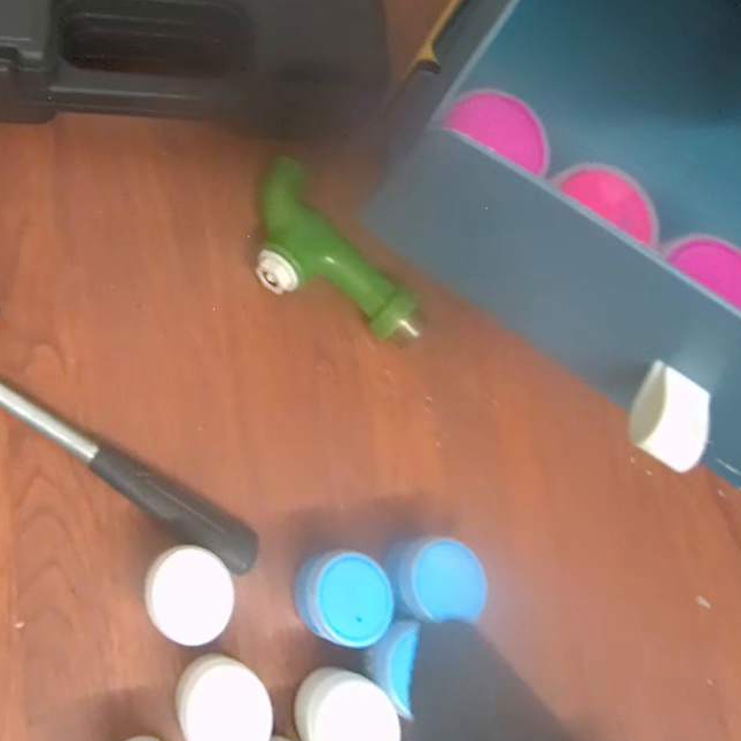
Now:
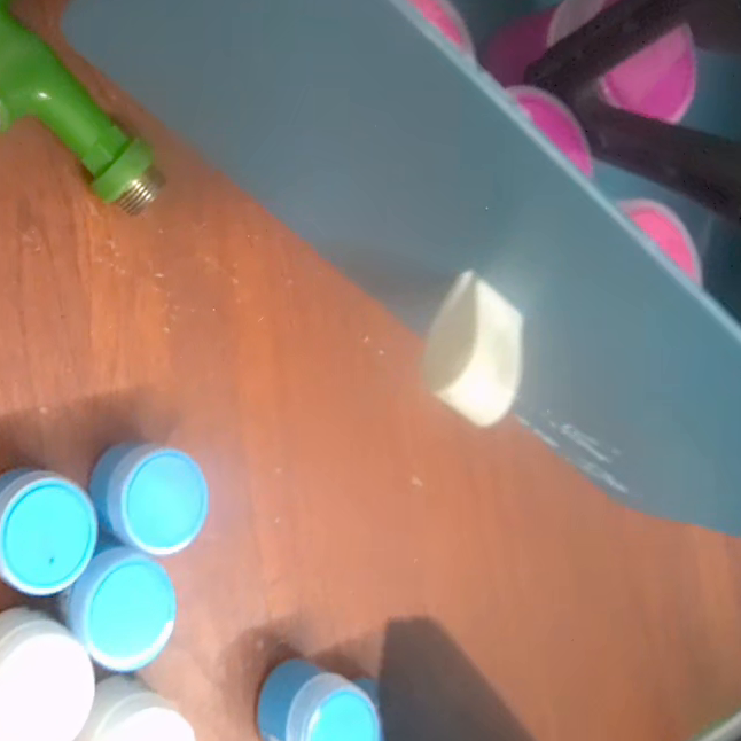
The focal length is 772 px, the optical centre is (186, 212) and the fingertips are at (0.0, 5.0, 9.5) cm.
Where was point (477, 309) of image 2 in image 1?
[666, 385]
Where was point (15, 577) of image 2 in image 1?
[331, 631]
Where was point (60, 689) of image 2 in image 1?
[371, 729]
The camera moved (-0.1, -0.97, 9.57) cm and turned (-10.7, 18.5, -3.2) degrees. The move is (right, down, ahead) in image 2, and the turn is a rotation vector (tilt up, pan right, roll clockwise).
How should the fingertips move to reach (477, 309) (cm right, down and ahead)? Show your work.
In image 1: (666, 385)
Lens distortion: small
Corrected for the turn = (666, 385) rotated by (10.7, -18.5, 3.2) degrees = (357, 241)
Disparity in x = 357 - 477 = -120 px
Pixels from centre = 357 - 186 = 171 px
Depth = (focal length · move right - pixels from centre · move ahead) / disparity = (772 · (-0.1) - 171 · 9.57) / (-120) = (-77.2 - 1636.47) / (-120) = -1713.67 / (-120) = 14.3 cm
Right of the camera = (x - centre x) · depth / focal length = (477 - 186) · 14.3 / 772 = 5.4 cm
Down from the camera = (y - centre y) · depth / focal length = (309 - 212) · 14.3 / 772 = 1.8 cm
Offset = (right, down, depth) - fingertips = (5.4, 1.8, 14.3) - (0.0, 5.0, 9.5) = (5.4, -3.2, 4.8) cm
Between the fingers? no
